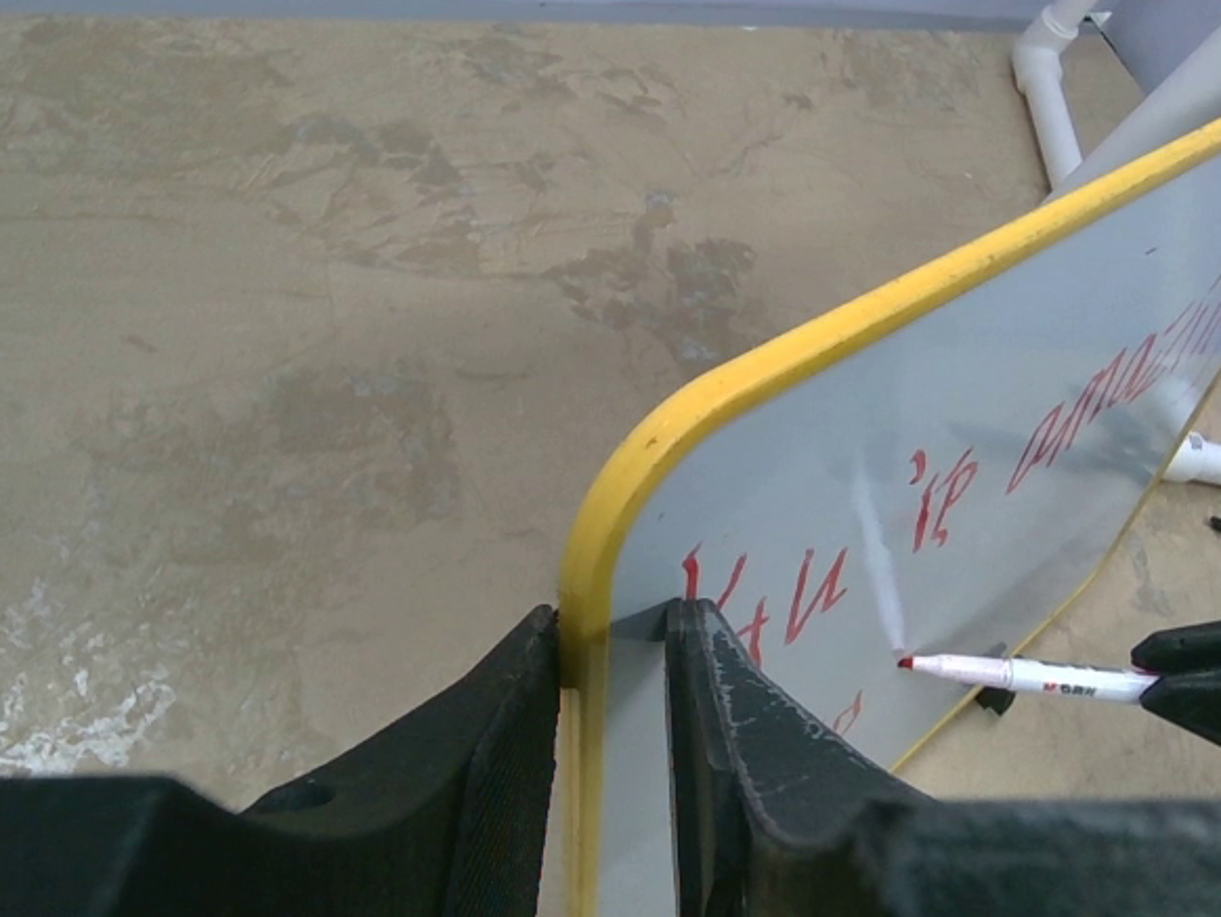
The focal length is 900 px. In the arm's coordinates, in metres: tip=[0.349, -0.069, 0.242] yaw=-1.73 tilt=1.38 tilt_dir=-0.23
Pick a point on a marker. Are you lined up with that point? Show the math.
Marker: at (1031, 680)
Spot straight below the gripper: (626, 615)
Offset right in the image: about 0.157 m
Offset up in the image: about 0.029 m, after correcting for the viewing angle (in raw pixels, the point is below the landing spot)
Image right, in the arm's axes = (cos(yaw), sin(yaw)) = (cos(-1.73), sin(-1.73)) = (-0.159, -0.987)
Image up, in the arm's axes = (-sin(yaw), cos(yaw)) = (0.987, -0.159)
Move = offset right * image right + offset up * image up = 0.157 * (-0.159, -0.987) + 0.029 * (0.987, -0.159) = (0.004, -0.160) m
Goal = tip + move = (0.349, -0.069) + (0.004, -0.160) = (0.353, -0.229) m
Distance to move = sqrt(0.004^2 + (-0.160)^2) = 0.160 m
Lined up (within 0.02 m)? 0.160 >= 0.02, so no
